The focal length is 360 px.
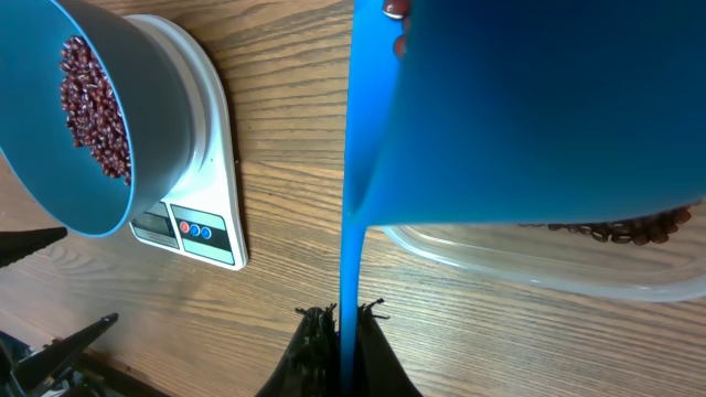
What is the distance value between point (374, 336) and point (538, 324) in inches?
8.65

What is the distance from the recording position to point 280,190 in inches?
12.01

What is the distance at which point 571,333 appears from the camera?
0.780ft

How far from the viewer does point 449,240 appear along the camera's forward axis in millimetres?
254

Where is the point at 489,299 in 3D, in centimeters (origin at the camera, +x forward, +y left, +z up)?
(25.5, -10.0, -7.3)

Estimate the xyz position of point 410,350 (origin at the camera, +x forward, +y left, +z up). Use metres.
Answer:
(0.300, -0.051, -0.129)

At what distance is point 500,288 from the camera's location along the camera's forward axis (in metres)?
0.25

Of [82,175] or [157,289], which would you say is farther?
[157,289]

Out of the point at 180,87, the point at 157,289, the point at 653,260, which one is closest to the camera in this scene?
the point at 653,260

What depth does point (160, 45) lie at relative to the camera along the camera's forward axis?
0.26 metres

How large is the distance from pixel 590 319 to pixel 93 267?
57.4cm

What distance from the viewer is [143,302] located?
1.518ft

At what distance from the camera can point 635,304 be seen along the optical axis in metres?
0.22

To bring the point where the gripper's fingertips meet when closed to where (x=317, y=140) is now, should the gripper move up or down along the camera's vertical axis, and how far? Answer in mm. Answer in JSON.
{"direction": "up", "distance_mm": 78}

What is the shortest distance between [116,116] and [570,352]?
37.3cm

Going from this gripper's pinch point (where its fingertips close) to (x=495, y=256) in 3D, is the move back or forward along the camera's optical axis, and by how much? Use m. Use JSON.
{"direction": "forward", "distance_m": 0.149}

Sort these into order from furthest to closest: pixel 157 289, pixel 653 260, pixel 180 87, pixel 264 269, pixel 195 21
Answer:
pixel 157 289
pixel 264 269
pixel 195 21
pixel 180 87
pixel 653 260

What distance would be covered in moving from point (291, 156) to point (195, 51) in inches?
4.21

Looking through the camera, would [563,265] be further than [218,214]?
No

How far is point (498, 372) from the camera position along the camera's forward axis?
27.1cm

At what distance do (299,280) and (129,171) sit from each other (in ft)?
0.58

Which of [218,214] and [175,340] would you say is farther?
[175,340]

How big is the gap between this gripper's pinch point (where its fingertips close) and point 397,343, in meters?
0.23

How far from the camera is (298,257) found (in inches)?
12.65

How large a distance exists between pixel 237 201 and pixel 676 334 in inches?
12.98

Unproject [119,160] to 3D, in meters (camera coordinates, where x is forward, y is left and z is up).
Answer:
(0.299, 0.194, 0.031)

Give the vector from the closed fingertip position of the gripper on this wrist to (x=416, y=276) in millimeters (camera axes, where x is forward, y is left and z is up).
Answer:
(181, -51, -26)
